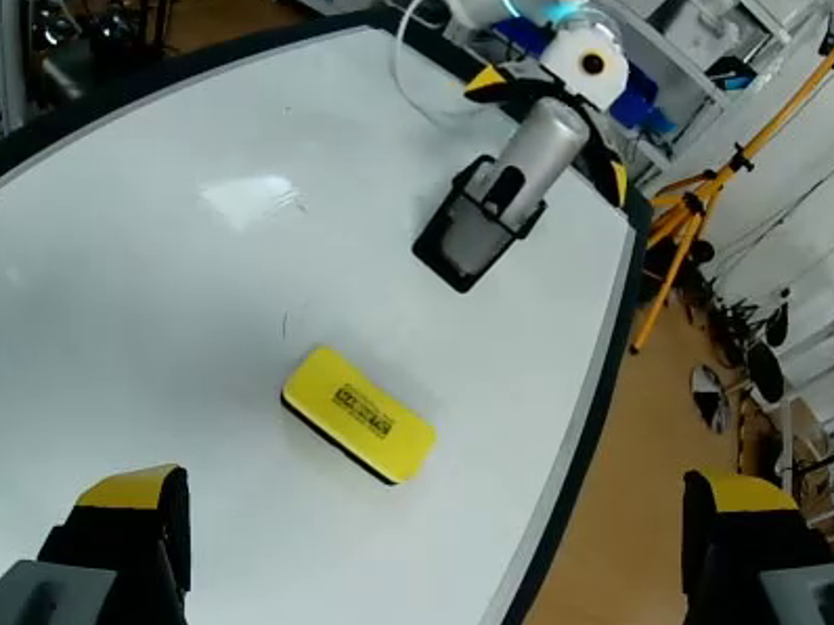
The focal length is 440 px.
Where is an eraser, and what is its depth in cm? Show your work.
Position in the image: (361, 414)
Endpoints: (298, 368), (423, 467)
Apparent size = √((423 − 298)² + (467 − 368)²) = 159 px
True size ≈ 11.1 cm
Depth = focal length × true size / apparent size = 440 × 11.1 / 159 = 30.7 cm
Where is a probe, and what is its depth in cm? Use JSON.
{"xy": [489, 208], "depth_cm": 37.5}
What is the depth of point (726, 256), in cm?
224.8
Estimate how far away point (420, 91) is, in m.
0.62
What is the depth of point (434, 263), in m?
0.43
